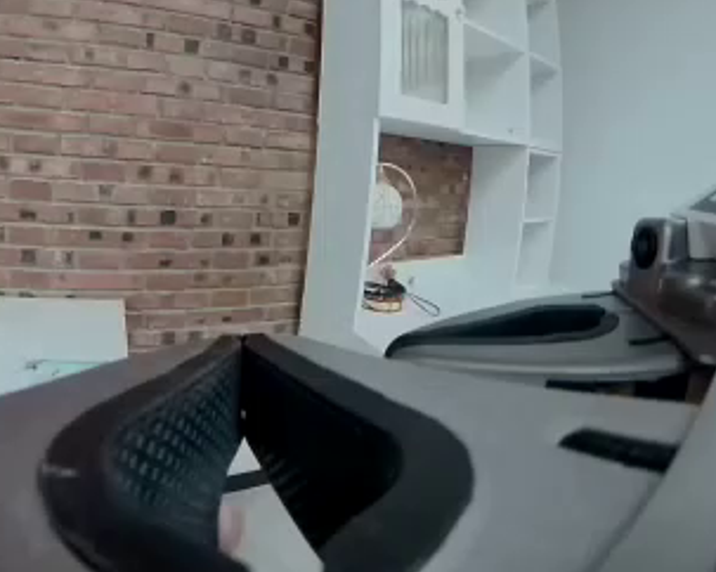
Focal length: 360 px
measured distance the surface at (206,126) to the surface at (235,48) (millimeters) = 245
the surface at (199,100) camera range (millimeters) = 780
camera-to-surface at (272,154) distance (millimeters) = 967
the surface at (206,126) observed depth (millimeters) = 818
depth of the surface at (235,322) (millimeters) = 1081
